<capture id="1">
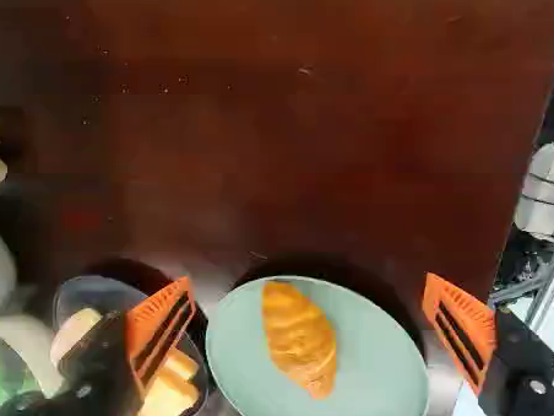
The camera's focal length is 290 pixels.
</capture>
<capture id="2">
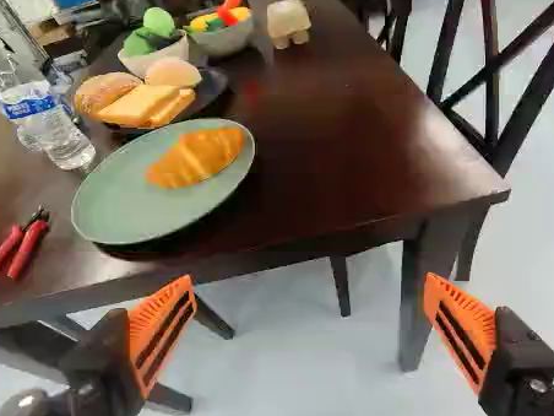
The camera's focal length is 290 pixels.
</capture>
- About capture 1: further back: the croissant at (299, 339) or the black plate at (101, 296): the black plate
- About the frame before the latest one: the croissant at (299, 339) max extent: 3.8 in
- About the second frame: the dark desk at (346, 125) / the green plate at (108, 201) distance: 13.2 in
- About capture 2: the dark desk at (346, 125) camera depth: 16.4 in
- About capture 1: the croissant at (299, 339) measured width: 2.6 in
